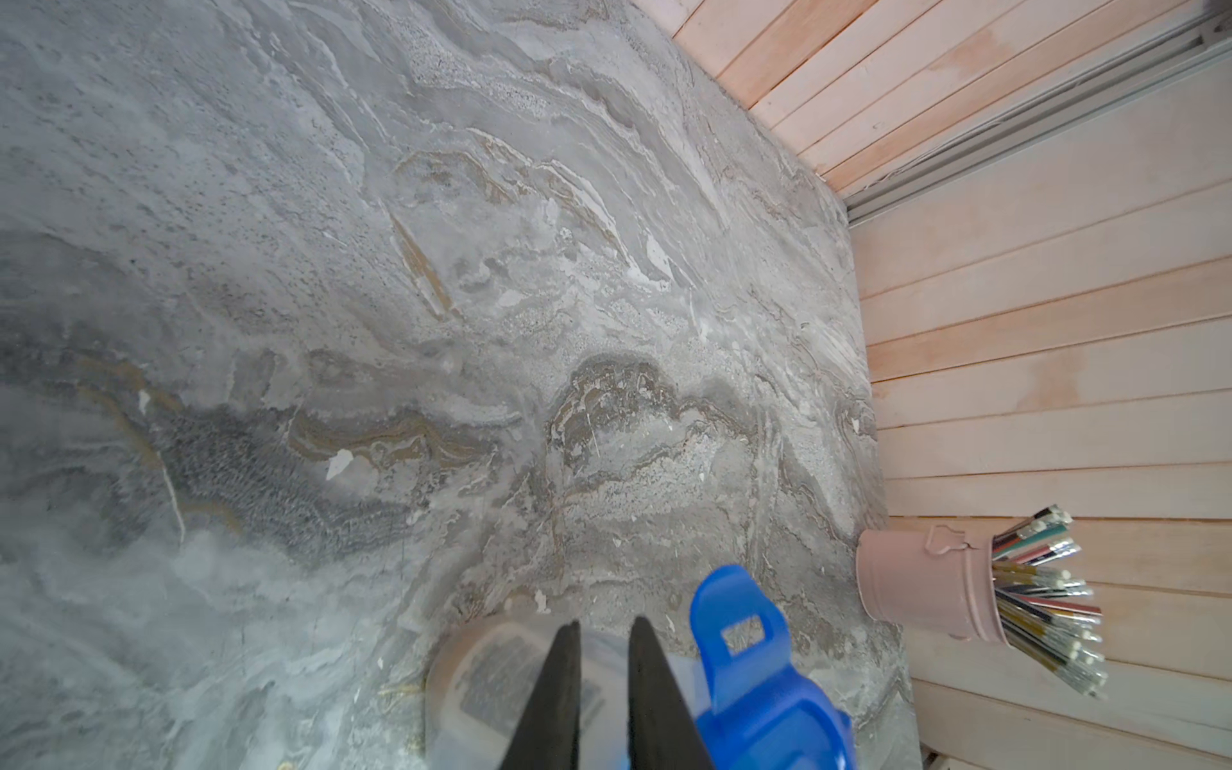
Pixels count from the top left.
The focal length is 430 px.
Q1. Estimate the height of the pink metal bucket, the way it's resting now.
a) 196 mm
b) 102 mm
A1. b

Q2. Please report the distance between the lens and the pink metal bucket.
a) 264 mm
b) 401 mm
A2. b

